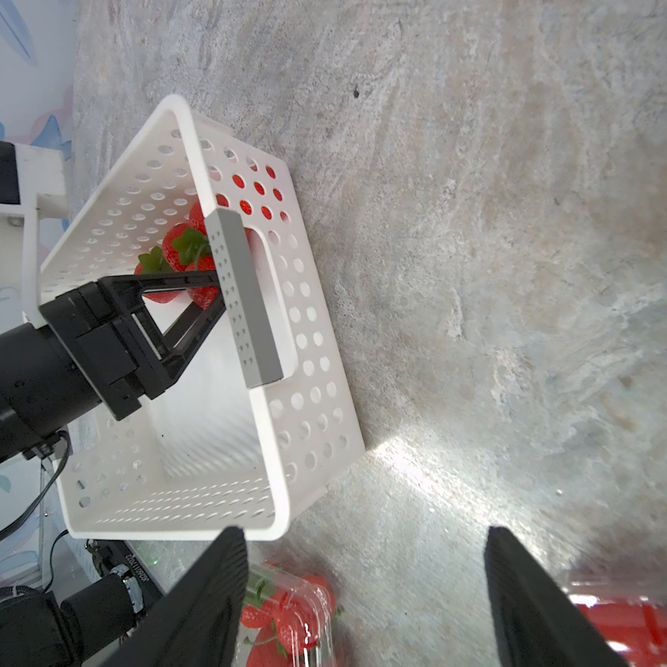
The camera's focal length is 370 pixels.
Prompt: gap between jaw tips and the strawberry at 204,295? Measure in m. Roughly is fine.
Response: 0.22 m.

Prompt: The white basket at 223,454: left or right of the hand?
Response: Left.

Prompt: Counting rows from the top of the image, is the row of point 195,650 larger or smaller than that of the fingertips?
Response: Larger.

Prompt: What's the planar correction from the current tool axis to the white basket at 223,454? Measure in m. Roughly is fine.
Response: Left 0.13 m / down 0.14 m.

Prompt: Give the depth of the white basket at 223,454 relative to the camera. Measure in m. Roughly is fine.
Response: 0.32 m.

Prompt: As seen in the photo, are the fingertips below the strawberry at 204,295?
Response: Yes.

